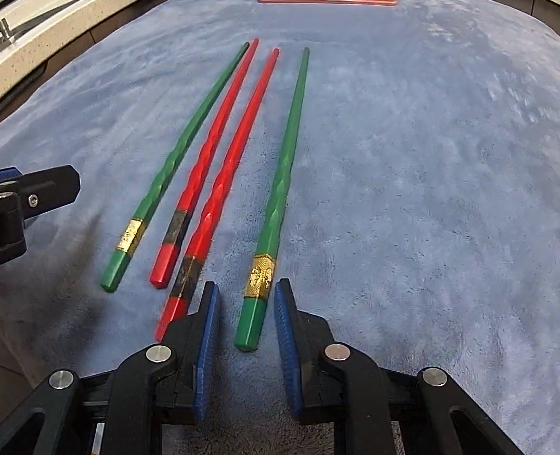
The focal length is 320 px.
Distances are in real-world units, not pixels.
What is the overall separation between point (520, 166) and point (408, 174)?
0.083m

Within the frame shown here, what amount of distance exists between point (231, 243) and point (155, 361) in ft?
0.253

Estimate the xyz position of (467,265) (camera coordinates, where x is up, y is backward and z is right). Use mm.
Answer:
(-18, -128, 86)

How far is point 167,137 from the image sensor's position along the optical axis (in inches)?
7.61

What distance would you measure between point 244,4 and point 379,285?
389mm

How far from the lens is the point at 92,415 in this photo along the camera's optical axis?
0.203 ft

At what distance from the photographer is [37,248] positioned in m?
0.152

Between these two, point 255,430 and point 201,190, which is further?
point 201,190

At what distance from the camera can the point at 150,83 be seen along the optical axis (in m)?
0.240

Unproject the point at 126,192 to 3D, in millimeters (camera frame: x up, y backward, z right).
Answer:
(20, -169, -87)

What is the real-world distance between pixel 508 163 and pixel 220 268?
0.584 feet

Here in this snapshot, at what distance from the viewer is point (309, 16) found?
11.87 inches

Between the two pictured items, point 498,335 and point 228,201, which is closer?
point 498,335

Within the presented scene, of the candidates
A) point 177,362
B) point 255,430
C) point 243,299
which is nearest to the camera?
point 177,362

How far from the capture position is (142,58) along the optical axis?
0.276 metres

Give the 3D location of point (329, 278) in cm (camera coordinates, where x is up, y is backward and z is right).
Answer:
(-2.1, -13.2, 2.1)

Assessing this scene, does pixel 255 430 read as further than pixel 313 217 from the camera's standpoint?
No

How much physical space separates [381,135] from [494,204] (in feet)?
0.253

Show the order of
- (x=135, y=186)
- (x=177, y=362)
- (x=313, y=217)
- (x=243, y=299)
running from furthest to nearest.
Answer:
(x=135, y=186), (x=313, y=217), (x=243, y=299), (x=177, y=362)

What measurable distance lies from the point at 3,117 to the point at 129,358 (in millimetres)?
421

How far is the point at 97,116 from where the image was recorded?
8.69 inches

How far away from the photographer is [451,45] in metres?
0.248

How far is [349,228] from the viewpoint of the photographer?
0.145 m
